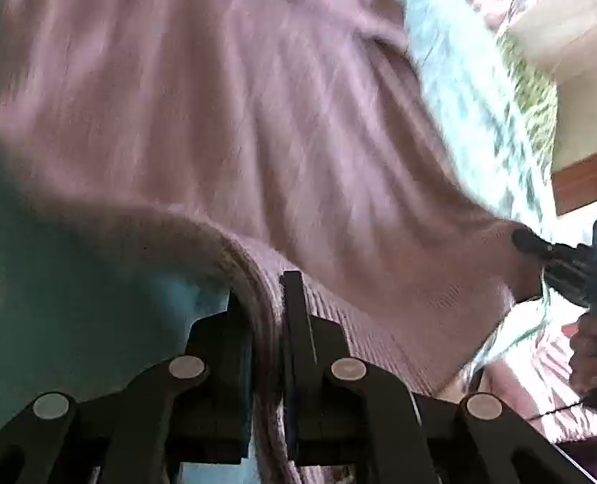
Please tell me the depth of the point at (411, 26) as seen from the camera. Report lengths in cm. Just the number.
56.3
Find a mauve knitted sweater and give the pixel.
(219, 90)
